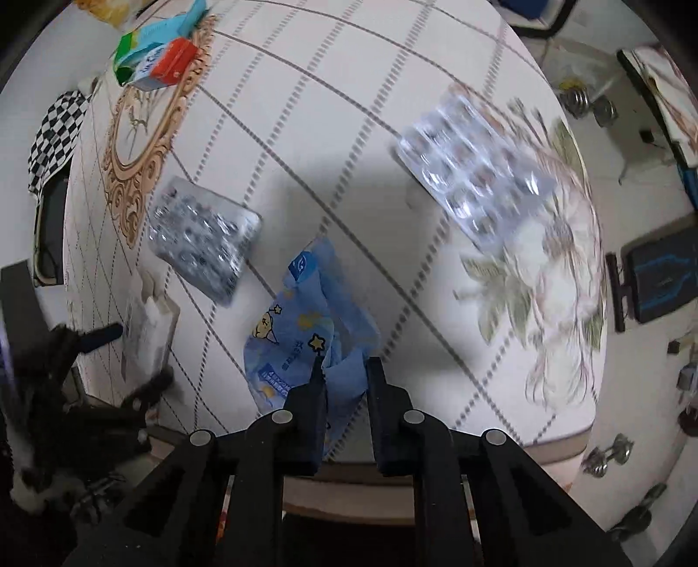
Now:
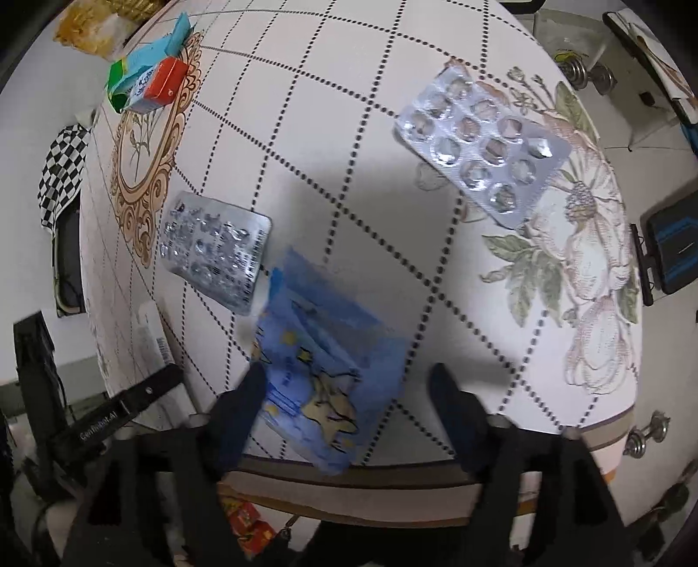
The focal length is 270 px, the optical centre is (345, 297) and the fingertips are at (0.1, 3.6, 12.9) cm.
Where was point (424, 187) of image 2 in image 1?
[412, 205]
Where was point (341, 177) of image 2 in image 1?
[334, 185]
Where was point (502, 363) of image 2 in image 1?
[467, 375]
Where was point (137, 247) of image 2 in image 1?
[124, 226]
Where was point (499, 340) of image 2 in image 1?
[465, 353]
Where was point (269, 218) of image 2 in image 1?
[260, 216]
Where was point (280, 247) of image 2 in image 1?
[268, 246]
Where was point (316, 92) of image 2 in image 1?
[322, 97]
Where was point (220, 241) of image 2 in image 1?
[209, 232]
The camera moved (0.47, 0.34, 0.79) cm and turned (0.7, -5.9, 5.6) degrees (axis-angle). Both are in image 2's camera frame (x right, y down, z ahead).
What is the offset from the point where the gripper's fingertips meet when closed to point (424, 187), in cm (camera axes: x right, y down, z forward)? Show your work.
Same point in image 1: (412, 205)
Lens distortion: too large to triangulate
Depth by eye ≈ 11.3 cm
Right of the camera ≈ 3.6 cm
Down from the camera ≈ -5.1 cm
Offset = (right, down, depth) − fingertips = (3.6, -5.1, 11.3) − (0.1, 3.6, 12.9) = (3.5, -8.7, -1.6) cm
Between the fingers? no
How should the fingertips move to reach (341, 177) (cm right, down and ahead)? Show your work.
Same point in image 1: (334, 185)
Lens distortion: too large to triangulate
Depth by eye ≈ 12.7 cm
Right of the camera ≈ -0.2 cm
Down from the camera ≈ -6.1 cm
Offset = (right, down, depth) − fingertips = (-0.2, -6.1, 12.7) − (0.1, 3.6, 12.9) = (-0.3, -9.7, -0.2) cm
Between the fingers? no
